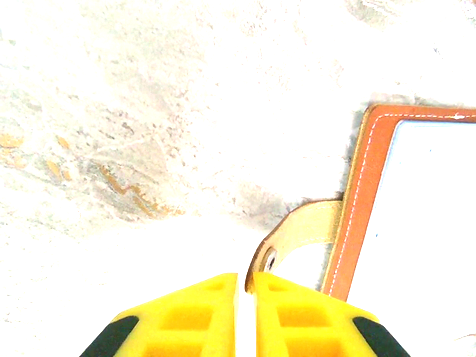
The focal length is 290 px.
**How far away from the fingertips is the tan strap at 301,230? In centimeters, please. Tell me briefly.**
Looks like 4.4 centimeters.

